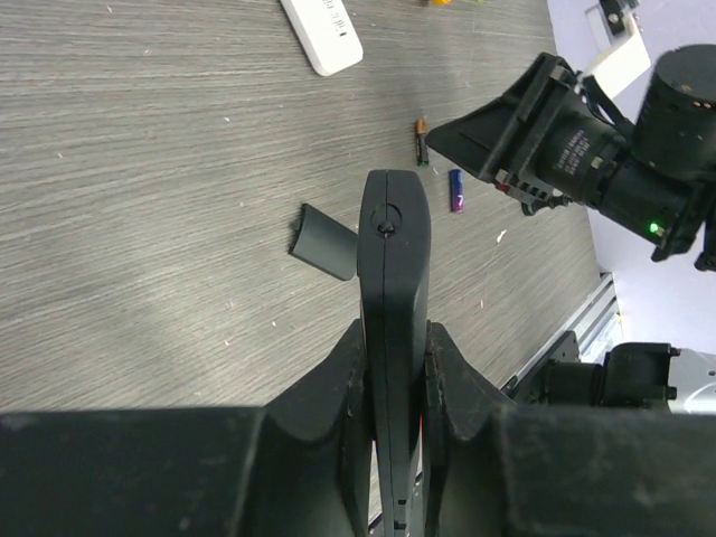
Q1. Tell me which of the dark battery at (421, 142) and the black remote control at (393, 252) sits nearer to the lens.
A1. black remote control

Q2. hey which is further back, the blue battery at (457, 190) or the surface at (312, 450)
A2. blue battery at (457, 190)

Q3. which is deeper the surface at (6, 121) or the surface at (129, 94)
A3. surface at (129, 94)

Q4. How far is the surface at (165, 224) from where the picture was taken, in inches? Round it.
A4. 11

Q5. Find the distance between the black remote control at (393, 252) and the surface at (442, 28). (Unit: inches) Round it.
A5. 18

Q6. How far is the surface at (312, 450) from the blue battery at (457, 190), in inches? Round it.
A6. 17

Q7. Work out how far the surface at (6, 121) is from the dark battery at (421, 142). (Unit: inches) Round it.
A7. 12

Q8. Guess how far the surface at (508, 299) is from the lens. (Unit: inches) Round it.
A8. 21

